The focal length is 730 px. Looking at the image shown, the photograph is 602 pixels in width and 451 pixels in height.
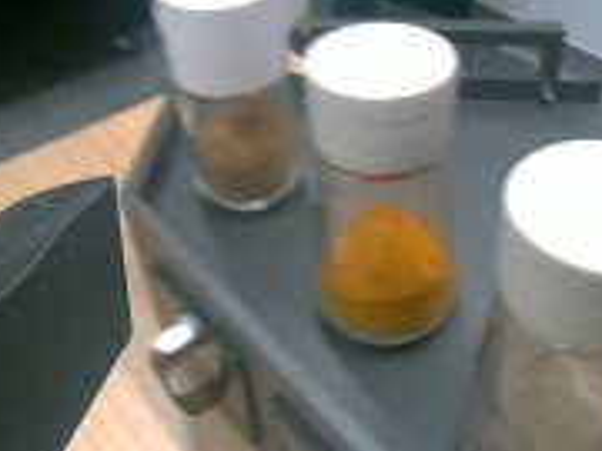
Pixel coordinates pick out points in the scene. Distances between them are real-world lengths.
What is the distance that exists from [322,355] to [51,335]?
0.916 ft

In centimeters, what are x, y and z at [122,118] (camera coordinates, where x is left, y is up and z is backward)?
(17.8, 10.9, -75.5)

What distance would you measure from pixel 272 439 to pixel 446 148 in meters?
0.201

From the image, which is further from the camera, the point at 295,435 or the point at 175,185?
the point at 175,185

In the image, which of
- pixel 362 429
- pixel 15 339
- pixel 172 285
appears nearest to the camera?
pixel 15 339

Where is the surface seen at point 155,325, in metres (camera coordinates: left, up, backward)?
(0.104, -0.072, -0.557)

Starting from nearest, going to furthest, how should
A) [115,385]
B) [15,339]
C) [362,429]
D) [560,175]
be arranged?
[15,339]
[560,175]
[362,429]
[115,385]

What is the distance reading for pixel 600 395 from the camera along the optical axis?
22.6cm

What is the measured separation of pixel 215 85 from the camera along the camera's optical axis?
0.371m

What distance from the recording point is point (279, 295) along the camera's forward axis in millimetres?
385

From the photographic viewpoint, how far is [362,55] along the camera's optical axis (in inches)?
11.27

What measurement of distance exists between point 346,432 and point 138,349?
27.6cm

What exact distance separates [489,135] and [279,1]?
18.2 cm

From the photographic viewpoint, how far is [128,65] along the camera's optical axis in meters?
1.943

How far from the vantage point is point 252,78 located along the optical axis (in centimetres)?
36.9

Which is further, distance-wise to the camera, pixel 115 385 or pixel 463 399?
pixel 115 385

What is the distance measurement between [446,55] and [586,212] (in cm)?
10.2

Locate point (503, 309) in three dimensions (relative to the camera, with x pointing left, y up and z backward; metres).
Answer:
(-0.065, -0.027, -0.231)

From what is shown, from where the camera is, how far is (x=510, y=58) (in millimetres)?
1913

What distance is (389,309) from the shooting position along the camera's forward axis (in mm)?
329

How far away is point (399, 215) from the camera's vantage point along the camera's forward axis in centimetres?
29.9

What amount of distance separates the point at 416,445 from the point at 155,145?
0.241 metres
